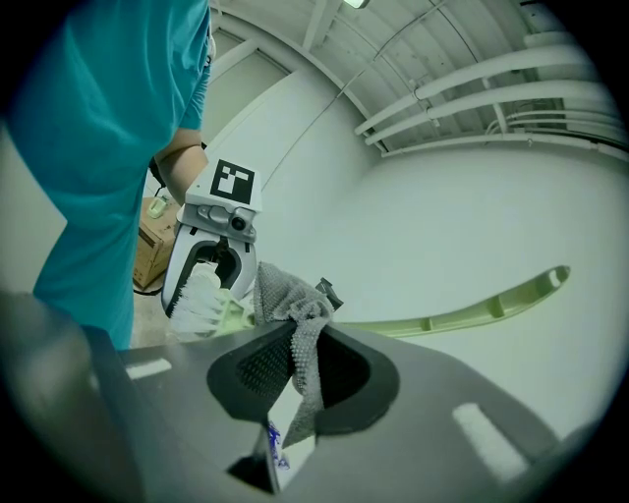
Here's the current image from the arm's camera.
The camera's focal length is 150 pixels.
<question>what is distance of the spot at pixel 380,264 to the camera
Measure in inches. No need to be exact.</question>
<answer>29 in.</answer>
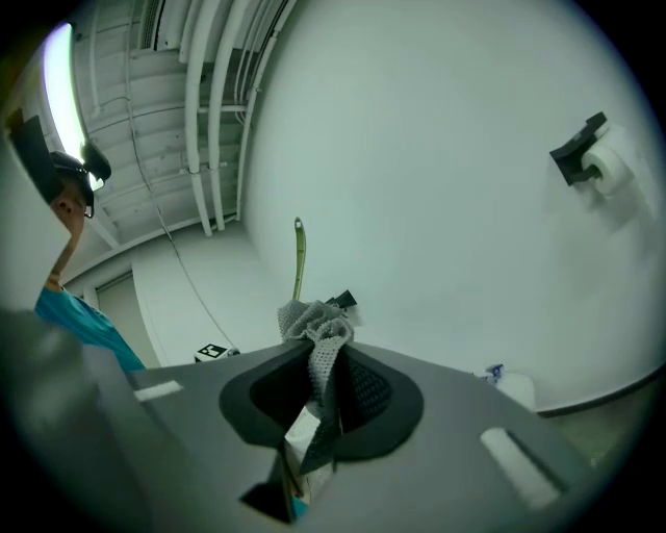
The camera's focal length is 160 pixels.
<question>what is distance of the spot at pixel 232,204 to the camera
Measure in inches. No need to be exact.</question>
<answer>72 in.</answer>
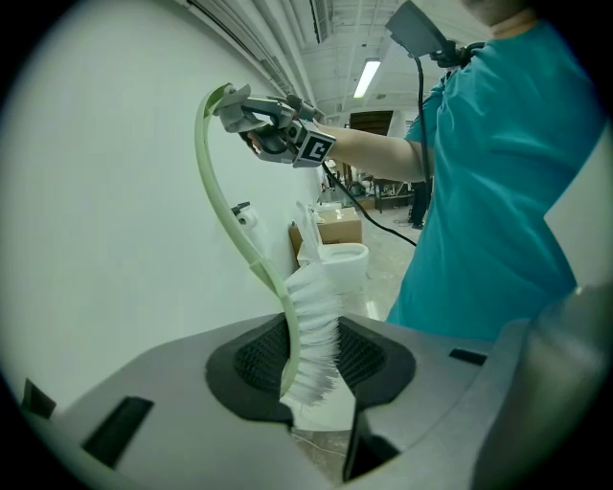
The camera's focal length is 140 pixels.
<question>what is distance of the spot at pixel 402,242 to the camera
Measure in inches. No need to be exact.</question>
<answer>79 in.</answer>
